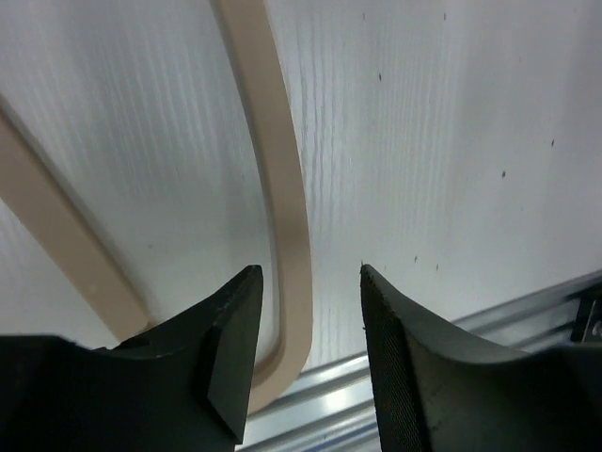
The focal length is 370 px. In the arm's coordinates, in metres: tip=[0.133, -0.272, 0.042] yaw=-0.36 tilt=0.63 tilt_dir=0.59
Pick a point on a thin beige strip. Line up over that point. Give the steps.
Thin beige strip: pixel (30, 190)
Where the gripper would land: (283, 245)
Offset right in the picture ≈ -0.094 m
Offset up in the picture ≈ 0.038 m
Picture right, in the arm's axes = (cos(yaw), sin(yaw)) = (cos(-0.36), sin(-0.36)) = (0.936, -0.352)
Picture up, in the arm's axes = (-sin(yaw), cos(yaw)) = (0.352, 0.936)
Move = offset right * picture right + offset up * picture up = -0.094 * (0.936, -0.352) + 0.038 * (0.352, 0.936) = (-0.075, 0.069) m
New position = tip + move = (0.133, -0.272) + (-0.075, 0.069) = (0.058, -0.203) m
Distance to move = sqrt((-0.075)^2 + 0.069^2) = 0.102 m
Lined up already (within 0.02 m)? 0.102 >= 0.02, so no
